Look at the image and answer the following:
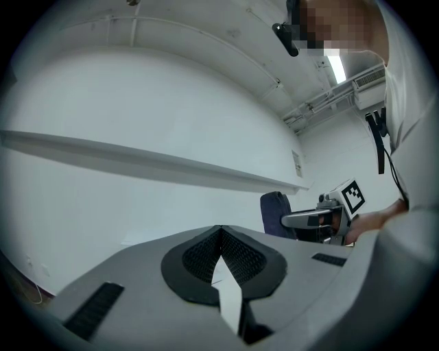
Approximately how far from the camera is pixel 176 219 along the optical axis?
70.4 centimetres

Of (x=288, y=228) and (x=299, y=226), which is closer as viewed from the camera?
(x=299, y=226)

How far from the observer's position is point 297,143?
7.579 ft

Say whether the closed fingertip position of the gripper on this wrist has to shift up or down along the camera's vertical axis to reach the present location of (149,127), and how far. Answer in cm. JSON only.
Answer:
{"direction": "up", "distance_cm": 38.2}

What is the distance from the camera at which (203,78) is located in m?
1.043

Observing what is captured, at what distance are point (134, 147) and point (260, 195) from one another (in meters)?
1.334

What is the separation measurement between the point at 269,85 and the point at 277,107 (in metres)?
0.564

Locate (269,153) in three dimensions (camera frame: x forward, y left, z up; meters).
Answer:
(1.336, -0.689, 0.296)

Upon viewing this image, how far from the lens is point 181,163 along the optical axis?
785 millimetres

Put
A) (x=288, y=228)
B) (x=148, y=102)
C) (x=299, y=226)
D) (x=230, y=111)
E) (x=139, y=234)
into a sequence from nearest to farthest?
1. (x=299, y=226)
2. (x=288, y=228)
3. (x=139, y=234)
4. (x=148, y=102)
5. (x=230, y=111)

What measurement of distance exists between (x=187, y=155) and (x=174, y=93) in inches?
25.92

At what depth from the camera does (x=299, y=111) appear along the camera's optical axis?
70.60 inches

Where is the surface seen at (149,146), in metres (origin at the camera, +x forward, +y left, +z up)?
(0.585, 0.459, 0.179)

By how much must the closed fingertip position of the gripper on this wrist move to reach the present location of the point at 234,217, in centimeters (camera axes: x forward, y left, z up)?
(86.1, -13.9, -37.2)

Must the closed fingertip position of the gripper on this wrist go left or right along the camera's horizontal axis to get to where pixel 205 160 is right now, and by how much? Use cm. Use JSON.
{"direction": "left", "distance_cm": 11.8}

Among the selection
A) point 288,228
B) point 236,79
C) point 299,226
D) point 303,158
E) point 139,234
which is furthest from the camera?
point 303,158

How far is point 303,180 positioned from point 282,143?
3.241 ft

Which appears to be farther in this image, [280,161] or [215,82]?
[280,161]

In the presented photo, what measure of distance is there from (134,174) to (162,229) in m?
0.447

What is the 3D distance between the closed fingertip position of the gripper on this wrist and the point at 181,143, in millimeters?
724

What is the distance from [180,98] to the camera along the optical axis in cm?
80.1

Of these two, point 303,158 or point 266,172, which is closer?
point 266,172

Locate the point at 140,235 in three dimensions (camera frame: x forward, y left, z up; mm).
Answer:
(545, 545, -418)

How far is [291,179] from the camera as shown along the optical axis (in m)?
1.521

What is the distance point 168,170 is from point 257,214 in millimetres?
1057

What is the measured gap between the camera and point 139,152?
1.955 ft

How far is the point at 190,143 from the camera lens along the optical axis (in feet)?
2.453
